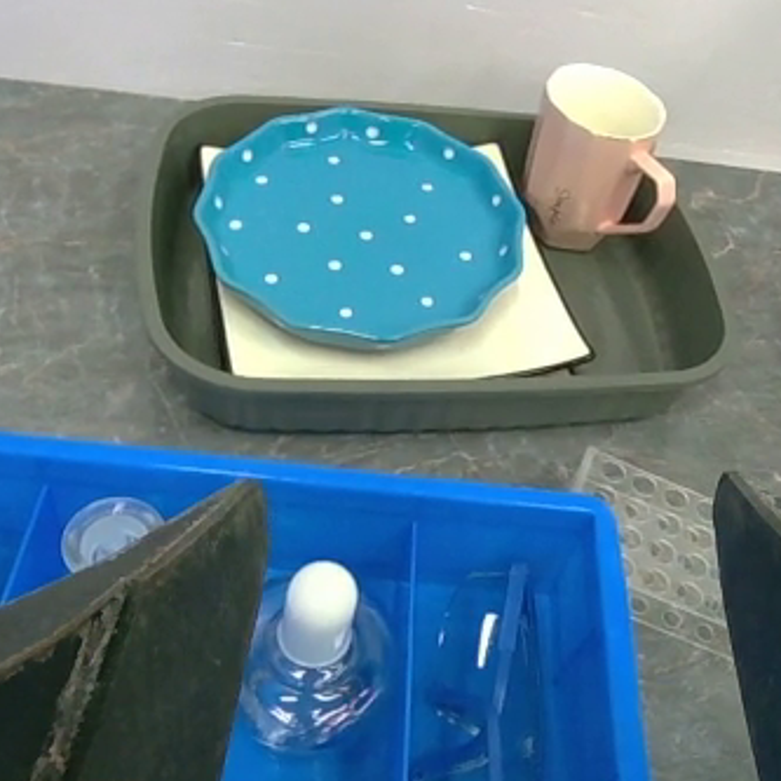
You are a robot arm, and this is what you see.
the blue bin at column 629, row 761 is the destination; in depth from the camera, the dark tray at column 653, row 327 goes closer
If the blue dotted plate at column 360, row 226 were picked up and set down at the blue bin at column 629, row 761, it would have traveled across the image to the right.
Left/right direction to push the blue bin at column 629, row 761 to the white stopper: left.
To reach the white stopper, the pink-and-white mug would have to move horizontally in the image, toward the left.
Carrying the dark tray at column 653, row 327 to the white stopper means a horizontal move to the left in the frame.
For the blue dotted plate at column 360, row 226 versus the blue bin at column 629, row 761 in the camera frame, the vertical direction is up.
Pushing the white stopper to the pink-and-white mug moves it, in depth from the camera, farther
